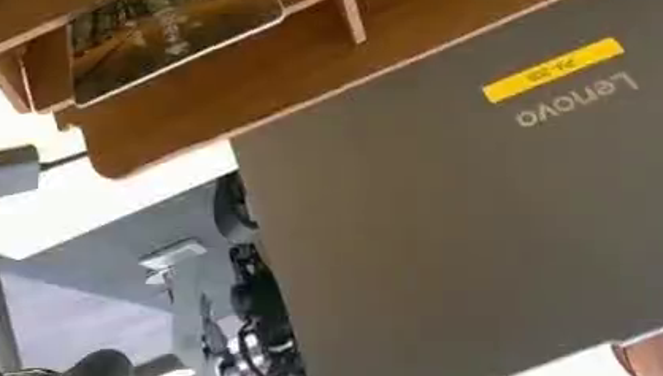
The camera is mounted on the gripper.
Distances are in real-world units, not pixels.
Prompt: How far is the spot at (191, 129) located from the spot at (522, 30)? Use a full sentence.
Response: The vector from the spot at (191, 129) to the spot at (522, 30) has a length of 0.292 meters.

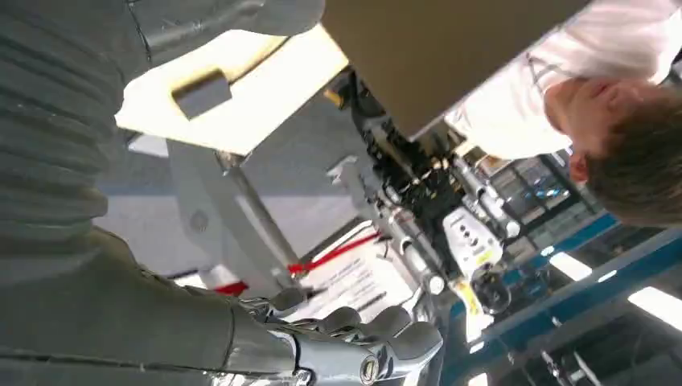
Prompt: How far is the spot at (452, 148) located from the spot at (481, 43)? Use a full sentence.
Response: The vector from the spot at (452, 148) to the spot at (481, 43) has a length of 1.965 meters.

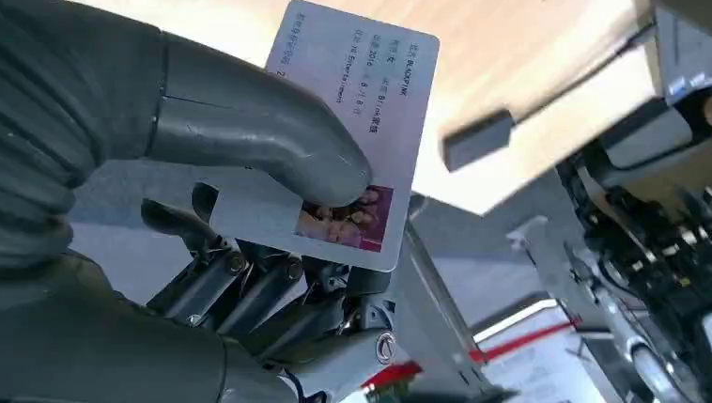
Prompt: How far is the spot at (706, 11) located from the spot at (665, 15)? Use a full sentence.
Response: The vector from the spot at (706, 11) to the spot at (665, 15) has a length of 0.039 meters.

